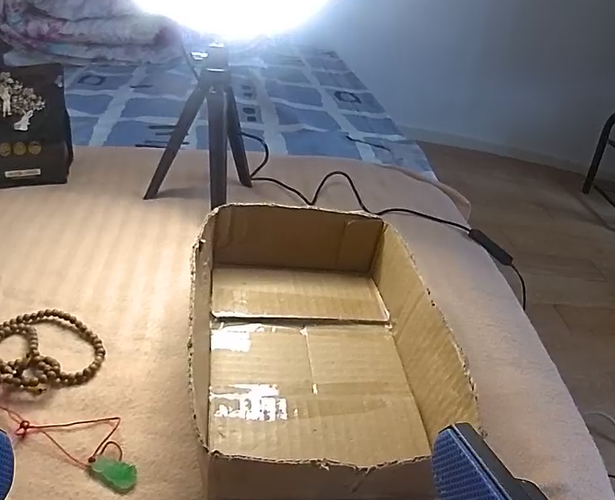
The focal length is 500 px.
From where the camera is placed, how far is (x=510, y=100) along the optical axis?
184.7 cm

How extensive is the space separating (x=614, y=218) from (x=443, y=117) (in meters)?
0.791

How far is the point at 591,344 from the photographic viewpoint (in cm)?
102.4

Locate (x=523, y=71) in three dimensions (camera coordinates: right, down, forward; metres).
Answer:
(0.884, -0.712, 1.781)

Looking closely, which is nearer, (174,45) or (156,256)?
(156,256)

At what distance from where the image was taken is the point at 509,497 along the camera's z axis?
0.256 ft

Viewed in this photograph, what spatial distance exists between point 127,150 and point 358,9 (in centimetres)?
127.2

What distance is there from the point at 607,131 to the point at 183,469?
1956mm

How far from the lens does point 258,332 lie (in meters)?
0.395

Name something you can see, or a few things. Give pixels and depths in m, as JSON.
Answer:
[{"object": "cardboard box", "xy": [403, 264], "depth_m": 0.423}, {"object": "green pendant", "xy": [114, 473], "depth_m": 0.268}]

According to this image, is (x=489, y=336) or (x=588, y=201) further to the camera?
(x=588, y=201)

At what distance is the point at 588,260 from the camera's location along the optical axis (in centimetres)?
135.8

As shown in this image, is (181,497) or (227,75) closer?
(181,497)

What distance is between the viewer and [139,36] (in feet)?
3.673

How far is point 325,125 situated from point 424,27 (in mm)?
1040

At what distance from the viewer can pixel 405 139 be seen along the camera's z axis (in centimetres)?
92.1

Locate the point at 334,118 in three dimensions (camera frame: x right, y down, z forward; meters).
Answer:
(0.059, -0.262, 0.973)

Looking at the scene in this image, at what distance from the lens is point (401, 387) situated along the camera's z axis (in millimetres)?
371
